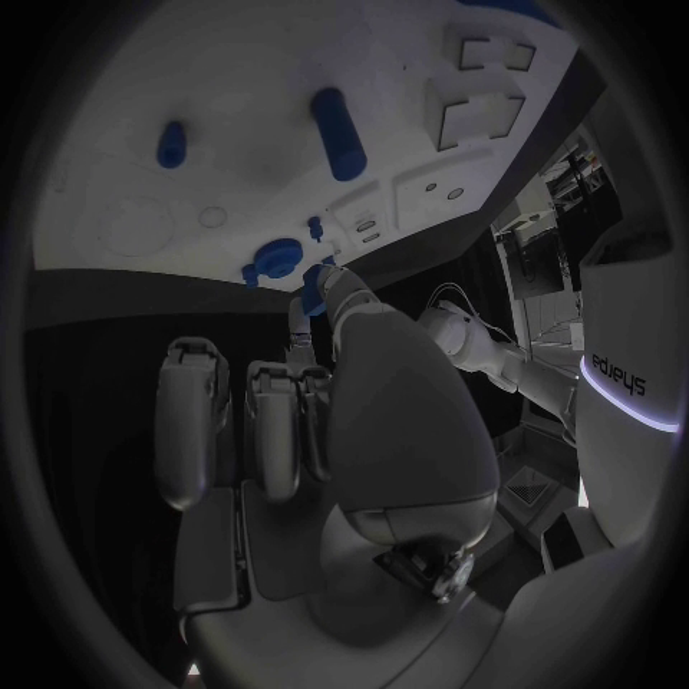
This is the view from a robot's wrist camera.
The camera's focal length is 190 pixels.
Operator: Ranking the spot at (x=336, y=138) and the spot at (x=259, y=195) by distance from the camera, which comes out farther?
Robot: The spot at (x=259, y=195)
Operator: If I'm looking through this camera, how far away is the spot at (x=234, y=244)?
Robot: Around 16.9cm
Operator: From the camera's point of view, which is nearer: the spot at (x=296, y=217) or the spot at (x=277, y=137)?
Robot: The spot at (x=277, y=137)
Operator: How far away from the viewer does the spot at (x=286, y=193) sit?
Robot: Around 13.5cm
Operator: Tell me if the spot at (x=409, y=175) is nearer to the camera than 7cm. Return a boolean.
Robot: False
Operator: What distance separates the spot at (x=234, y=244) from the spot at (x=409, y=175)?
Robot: Around 18.4cm
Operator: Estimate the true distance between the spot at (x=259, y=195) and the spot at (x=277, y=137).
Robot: Around 5.6cm
